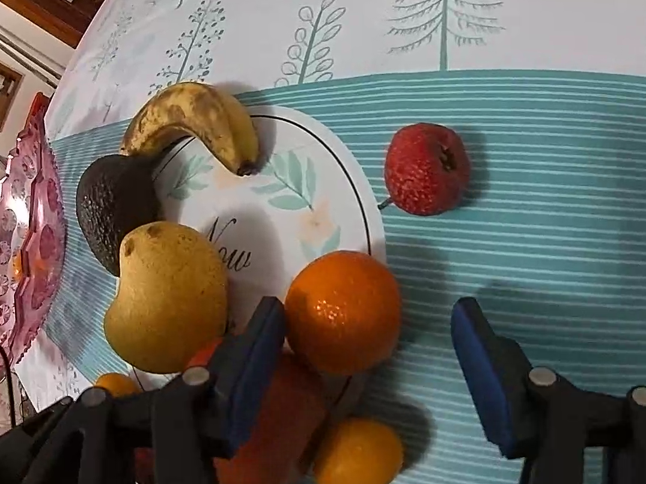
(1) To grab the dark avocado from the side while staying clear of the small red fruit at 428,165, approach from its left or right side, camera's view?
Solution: left
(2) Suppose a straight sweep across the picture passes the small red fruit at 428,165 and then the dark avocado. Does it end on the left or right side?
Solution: left
